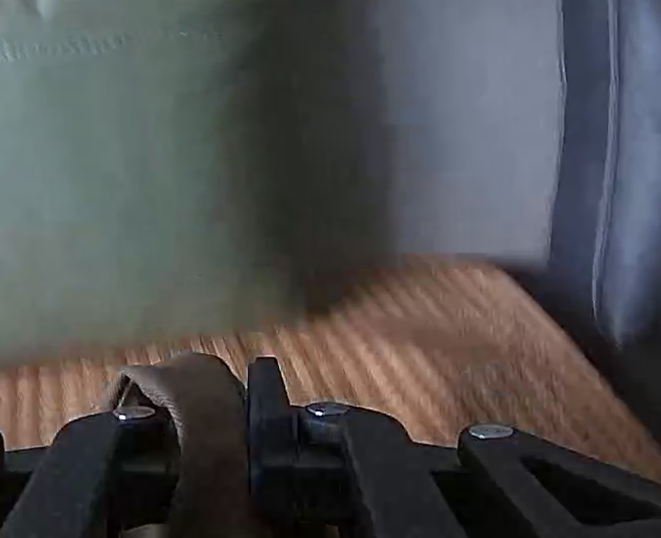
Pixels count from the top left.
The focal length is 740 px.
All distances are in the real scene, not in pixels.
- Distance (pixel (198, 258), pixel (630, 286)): 0.38 m
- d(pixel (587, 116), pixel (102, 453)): 0.65 m
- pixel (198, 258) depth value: 0.54 m
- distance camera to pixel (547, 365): 0.59 m
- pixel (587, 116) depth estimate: 0.66 m
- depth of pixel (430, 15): 0.64 m
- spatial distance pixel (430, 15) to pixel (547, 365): 0.32 m
